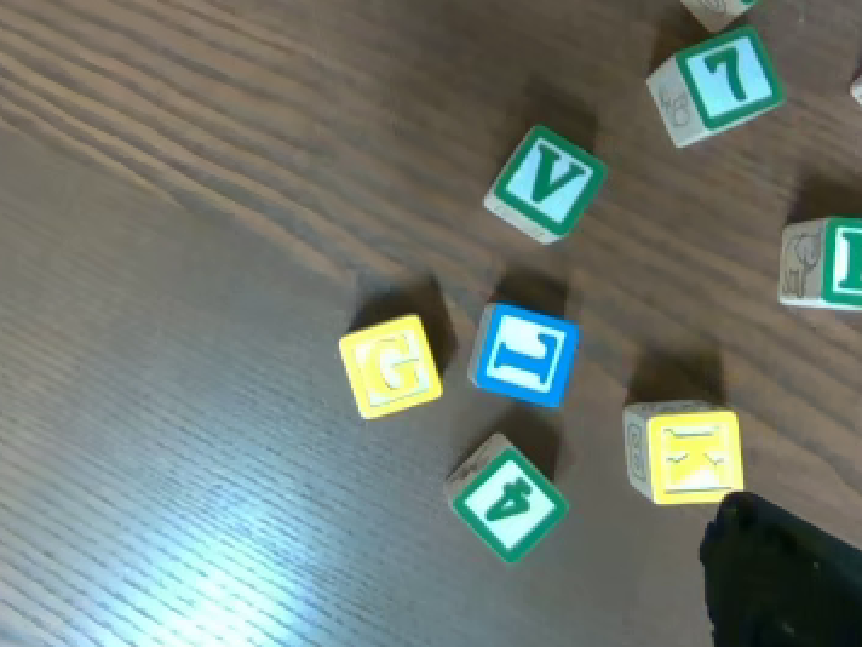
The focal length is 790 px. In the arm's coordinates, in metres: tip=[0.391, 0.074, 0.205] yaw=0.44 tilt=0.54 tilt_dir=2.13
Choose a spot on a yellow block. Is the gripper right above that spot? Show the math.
Yellow block: pixel (386, 350)
Where the gripper would land: (350, 399)
Offset right in the picture ~ 0.013 m
Offset up in the picture ~ 0.017 m
Picture right, in the arm's axes = (cos(yaw), sin(yaw)) = (cos(0.44), sin(0.44)) = (0.905, 0.426)
Picture up, in the arm's axes = (-sin(yaw), cos(yaw)) = (-0.426, 0.905)
Move = offset right * picture right + offset up * picture up = 0.013 * (0.905, 0.426) + 0.017 * (-0.426, 0.905) = (0.005, 0.021) m
Target = tip + move = (0.391, 0.074) + (0.005, 0.021) = (0.396, 0.095) m
Distance to move = sqrt(0.005**2 + 0.021**2) = 0.022 m
Lined up (within 0.02 m)? 0.022 >= 0.02, so no
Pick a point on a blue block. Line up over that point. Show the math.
Blue block: pixel (524, 350)
Where the gripper would land: (350, 399)
Offset right in the picture ~ 0.060 m
Offset up in the picture ~ 0.017 m
Picture right, in the arm's axes = (cos(yaw), sin(yaw)) = (cos(0.44), sin(0.44)) = (0.905, 0.426)
Picture up, in the arm's axes = (-sin(yaw), cos(yaw)) = (-0.426, 0.905)
Move = offset right * picture right + offset up * picture up = 0.060 * (0.905, 0.426) + 0.017 * (-0.426, 0.905) = (0.047, 0.041) m
Target = tip + move = (0.391, 0.074) + (0.047, 0.041) = (0.438, 0.115) m
Distance to move = sqrt(0.047**2 + 0.041**2) = 0.062 m
Lined up before moving (within 0.02 m)? 0.062 >= 0.02, so no
